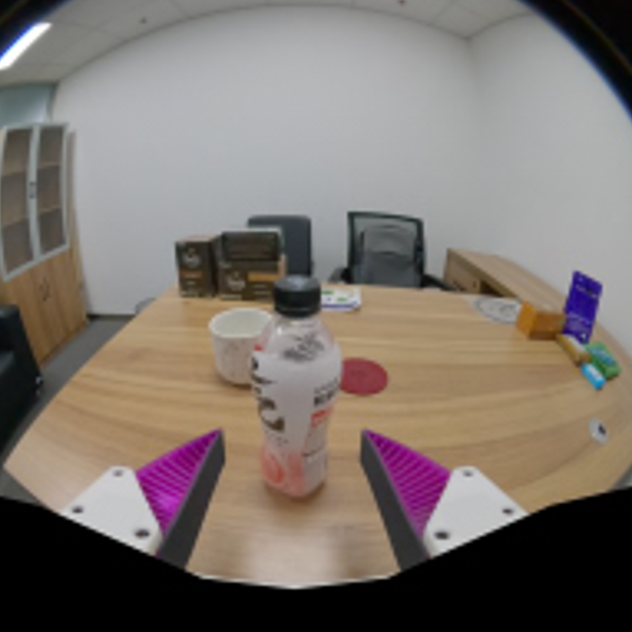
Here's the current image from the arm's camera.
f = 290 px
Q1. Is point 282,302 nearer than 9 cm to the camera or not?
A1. no

